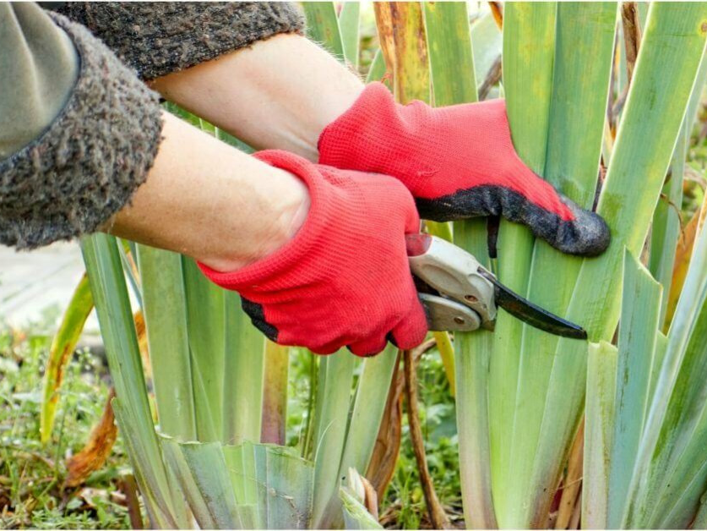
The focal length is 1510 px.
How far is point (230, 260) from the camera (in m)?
0.774
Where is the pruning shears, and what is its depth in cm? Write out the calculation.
Pixel: (469, 292)
Edge pixels: (406, 254), (584, 337)
Apparent size = √((584 - 406)² + (337 - 254)²) = 196 px
Actual size ≈ 10.6 cm
Depth = focal length · actual size / apparent size = 1510 · 10.6 / 196 = 81.7 cm
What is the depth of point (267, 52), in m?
0.853
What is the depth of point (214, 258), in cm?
77.1
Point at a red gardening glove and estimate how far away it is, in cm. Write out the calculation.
Pixel: (458, 166)
Edge pixels: (340, 116), (608, 233)
Apparent size = √((608 - 340)² + (233 - 116)²) = 292 px
Actual size ≈ 15.9 cm
Depth = focal length · actual size / apparent size = 1510 · 15.9 / 292 = 82.2 cm
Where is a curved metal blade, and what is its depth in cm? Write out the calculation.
Pixel: (532, 311)
Edge pixels: (477, 271), (584, 338)
Apparent size = √((584 - 477)² + (338 - 271)²) = 126 px
Actual size ≈ 6.7 cm
Depth = focal length · actual size / apparent size = 1510 · 6.7 / 126 = 80.3 cm
